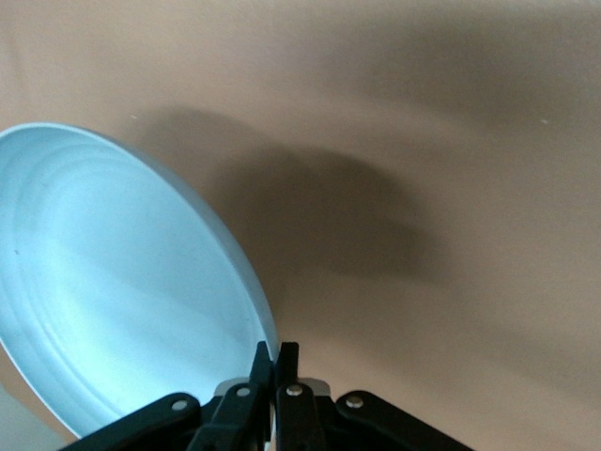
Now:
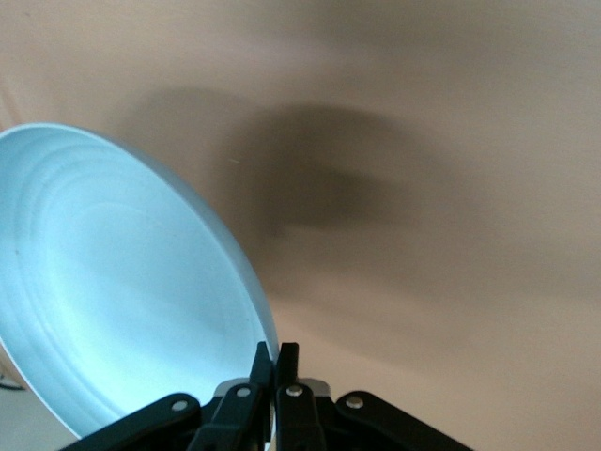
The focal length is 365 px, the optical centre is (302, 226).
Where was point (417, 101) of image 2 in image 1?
[277, 66]
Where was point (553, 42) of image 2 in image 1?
[386, 13]
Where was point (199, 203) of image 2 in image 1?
moved
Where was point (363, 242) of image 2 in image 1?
[239, 216]
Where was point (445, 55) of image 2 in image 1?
[298, 20]
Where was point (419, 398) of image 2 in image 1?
hidden
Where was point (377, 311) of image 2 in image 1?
hidden
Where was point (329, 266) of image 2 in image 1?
hidden
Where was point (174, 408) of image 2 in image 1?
on the gripper
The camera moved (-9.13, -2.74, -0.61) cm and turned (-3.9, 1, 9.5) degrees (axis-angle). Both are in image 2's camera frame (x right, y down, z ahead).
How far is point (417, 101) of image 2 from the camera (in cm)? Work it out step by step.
In image 1: (277, 66)
Lens distortion: small
Corrected for the turn = (277, 66) rotated by (3.9, -1, -9.5) degrees = (241, 42)
Shift in x = 241 - 417 = -176 px
Pixels from centre = 241 - 302 = -61 px
Depth = (focal length * move right - pixels from centre * move ahead) / shift = (365 * (-9.13) - (-61) * (-0.61)) / (-176) = (-3332.45 - 37.21) / (-176) = -3369.66 / (-176) = 19.1 cm
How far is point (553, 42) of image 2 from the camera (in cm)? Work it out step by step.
In image 1: (386, 13)
Lens distortion: small
Corrected for the turn = (386, 13) rotated by (3.9, -1, -9.5) degrees = (343, -32)
Shift in x = 343 - 553 = -210 px
Pixels from centre = 343 - 302 = 41 px
Depth = (focal length * move right - pixels from centre * move ahead) / shift = (365 * (-9.13) - 41 * (-0.61)) / (-210) = (-3332.45 - (-25.01)) / (-210) = -3307.44 / (-210) = 15.7 cm
